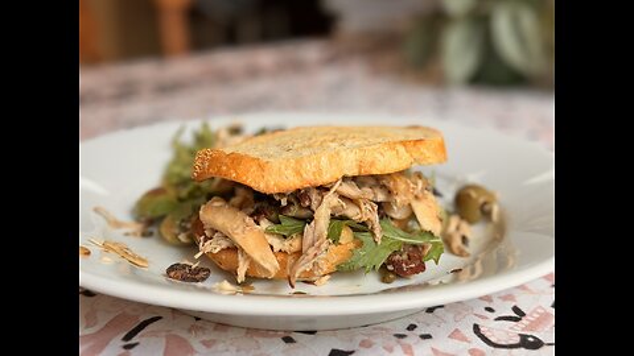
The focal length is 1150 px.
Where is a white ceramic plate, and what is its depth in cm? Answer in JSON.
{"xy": [345, 292], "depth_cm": 54.6}
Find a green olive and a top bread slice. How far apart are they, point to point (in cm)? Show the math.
Green olive: pixel (474, 202), depth: about 64.1 cm
Top bread slice: pixel (318, 156), depth: about 55.4 cm
Gap across the image: about 9.0 cm
Depth gap = 64.1 - 55.4 = 8.7 cm
Total distance = sqrt(gap across the image^2 + depth gap^2) = sqrt(9.0^2 + 8.7^2) = 12.5 cm
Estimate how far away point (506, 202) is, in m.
0.644
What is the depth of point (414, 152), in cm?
58.4
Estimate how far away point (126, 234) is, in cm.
61.5
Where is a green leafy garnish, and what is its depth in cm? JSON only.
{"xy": [390, 245], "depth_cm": 56.2}
